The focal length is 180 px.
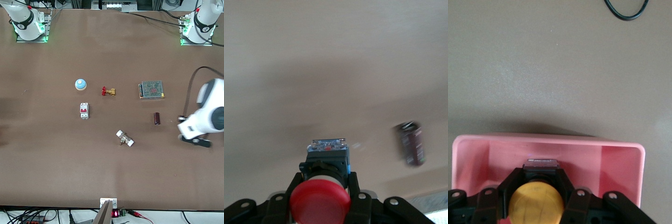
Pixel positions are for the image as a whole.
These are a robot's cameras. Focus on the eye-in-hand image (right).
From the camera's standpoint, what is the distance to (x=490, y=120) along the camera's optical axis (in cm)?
19.5

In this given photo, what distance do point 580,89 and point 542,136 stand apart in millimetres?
71

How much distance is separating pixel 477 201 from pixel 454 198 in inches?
0.56

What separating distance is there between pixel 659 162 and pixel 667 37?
0.151m

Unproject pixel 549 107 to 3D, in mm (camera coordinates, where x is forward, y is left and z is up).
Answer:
(203, 12, 6)

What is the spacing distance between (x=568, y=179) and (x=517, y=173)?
42 mm

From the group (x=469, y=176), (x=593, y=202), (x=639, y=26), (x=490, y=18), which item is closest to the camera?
(x=593, y=202)

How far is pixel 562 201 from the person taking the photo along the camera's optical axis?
107mm

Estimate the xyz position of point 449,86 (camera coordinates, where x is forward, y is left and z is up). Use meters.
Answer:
(0.187, 0.119, 0.027)

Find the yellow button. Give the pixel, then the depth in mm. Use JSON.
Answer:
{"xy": [536, 203], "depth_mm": 124}

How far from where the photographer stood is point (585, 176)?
209 millimetres

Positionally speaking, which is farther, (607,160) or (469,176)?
(607,160)

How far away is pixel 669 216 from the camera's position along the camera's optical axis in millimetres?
228

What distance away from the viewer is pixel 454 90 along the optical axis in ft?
0.618

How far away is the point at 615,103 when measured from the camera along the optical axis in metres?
0.214

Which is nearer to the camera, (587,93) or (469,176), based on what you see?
(469,176)

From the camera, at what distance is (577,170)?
0.208 metres

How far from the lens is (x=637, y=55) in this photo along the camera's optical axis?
0.216 meters
